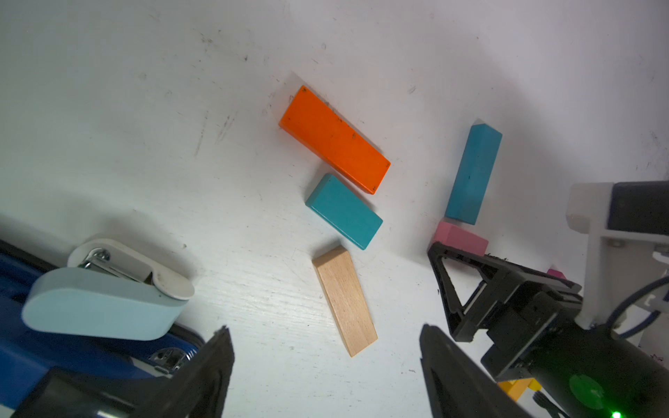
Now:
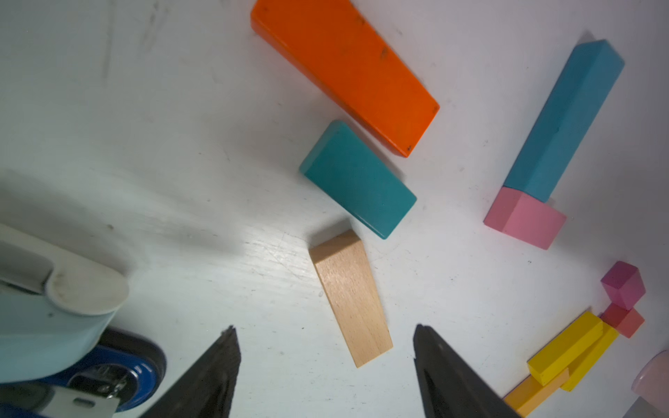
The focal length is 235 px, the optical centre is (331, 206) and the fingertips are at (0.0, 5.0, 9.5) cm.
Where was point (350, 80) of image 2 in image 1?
[336, 151]
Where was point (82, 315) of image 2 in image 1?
[174, 298]
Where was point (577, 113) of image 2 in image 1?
[480, 165]
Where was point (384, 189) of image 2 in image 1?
[361, 215]
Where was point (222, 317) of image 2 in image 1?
[249, 315]
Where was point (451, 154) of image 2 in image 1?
[404, 191]
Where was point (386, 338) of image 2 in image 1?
[372, 330]
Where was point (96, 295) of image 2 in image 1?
[180, 288]
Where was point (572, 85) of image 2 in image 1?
[473, 148]
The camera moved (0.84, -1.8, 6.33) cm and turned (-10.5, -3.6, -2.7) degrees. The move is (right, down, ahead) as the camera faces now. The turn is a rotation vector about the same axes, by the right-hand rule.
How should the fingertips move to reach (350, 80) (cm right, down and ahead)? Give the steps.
In image 1: (336, 151)
Lens distortion: small
With the camera's turn undone = (336, 151) rotated by (10.5, 3.6, 2.7) degrees = (355, 103)
Shift in y = 103 - 80 = 23 px
Pixels from centre = 103 - 206 = -103 px
Depth = (focal length * move down - pixels from centre * move ahead) / shift = (235 * (-1.8) - (-103) * 6.33) / 23 = (-423 - (-651.99)) / 23 = 228.99 / 23 = 10.0 cm
Right of the camera: about 0.8 cm
Down from the camera: about -5.0 cm
Offset = (right, down, depth) - fingertips = (0.8, -5.0, 10.0) - (0.0, 5.0, 9.5) = (0.8, -10.0, 0.5) cm
Would closing now pinch that exact spot? no
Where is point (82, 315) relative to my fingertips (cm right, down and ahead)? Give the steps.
In image 1: (174, 298)
Lens distortion: small
With the camera's turn undone = (174, 298) rotated by (10.5, 3.6, 2.7) degrees = (199, 242)
Shift in x = 199 - 82 = 117 px
Pixels from centre = 199 - 331 = -132 px
Depth = (focal length * move right - pixels from centre * move ahead) / shift = (235 * 0.84 - (-132) * 6.33) / 117 = (197.4 - (-835.56)) / 117 = 1032.96 / 117 = 8.8 cm
Right of the camera: about -9.4 cm
Down from the camera: about 3.9 cm
Offset = (right, down, depth) - fingertips = (-9.4, 3.9, 8.8) - (0.0, 5.0, 9.5) = (-9.4, -1.1, -0.7) cm
Would closing now pinch that exact spot? no
